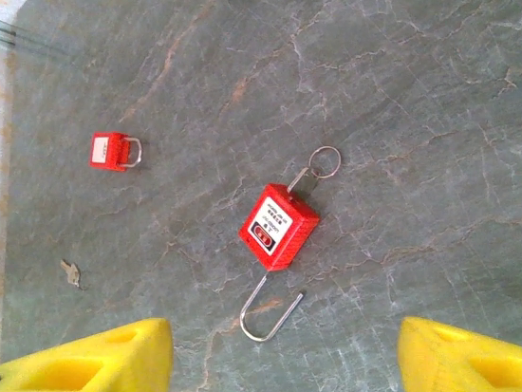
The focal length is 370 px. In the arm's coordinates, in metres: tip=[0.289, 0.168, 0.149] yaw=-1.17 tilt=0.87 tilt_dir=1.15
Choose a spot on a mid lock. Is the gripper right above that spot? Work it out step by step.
Mid lock: at (278, 226)
Going straight down, the gripper lands at: (442, 290)
Error right in the picture ≈ -0.092 m
Error up in the picture ≈ 0.036 m
Picture right, in the arm's axes = (cos(yaw), sin(yaw)) = (cos(-1.17), sin(-1.17)) = (0.390, -0.921)
Picture up, in the arm's axes = (-sin(yaw), cos(yaw)) = (0.921, 0.390)
Move = error right × picture right + error up × picture up = -0.092 × (0.390, -0.921) + 0.036 × (0.921, 0.390) = (-0.003, 0.099) m
Target = tip + move = (0.289, 0.168) + (-0.003, 0.099) = (0.286, 0.267) m
Length of the move = √((-0.003)² + 0.099²) = 0.099 m
Lined up (within 0.02 m)? 0.099 ≥ 0.02, so no
